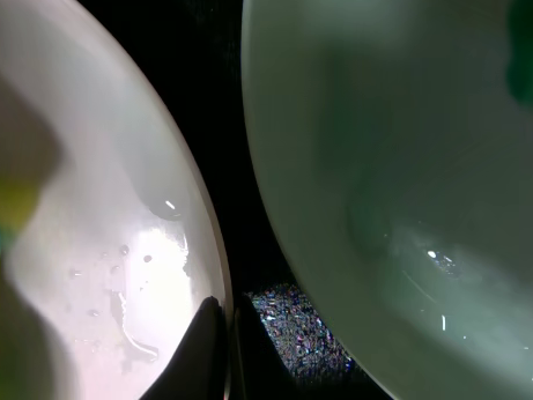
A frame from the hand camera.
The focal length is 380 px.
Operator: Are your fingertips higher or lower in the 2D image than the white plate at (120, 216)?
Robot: Lower
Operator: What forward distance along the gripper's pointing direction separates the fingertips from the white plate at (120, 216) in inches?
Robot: 0.7 inches
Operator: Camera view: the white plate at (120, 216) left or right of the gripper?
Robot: Left
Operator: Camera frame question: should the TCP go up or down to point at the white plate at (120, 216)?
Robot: Up
